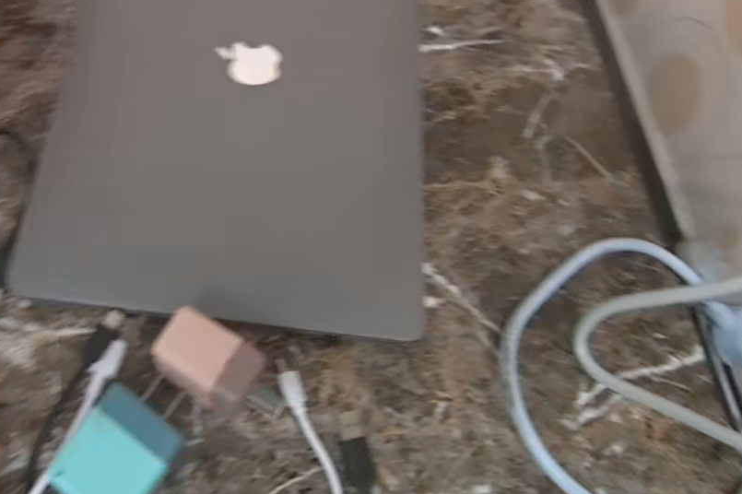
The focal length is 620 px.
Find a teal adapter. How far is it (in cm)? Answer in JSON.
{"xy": [113, 462], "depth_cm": 26.5}
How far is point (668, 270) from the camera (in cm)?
38.1
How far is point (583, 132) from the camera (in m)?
0.416
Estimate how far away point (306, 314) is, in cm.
32.0
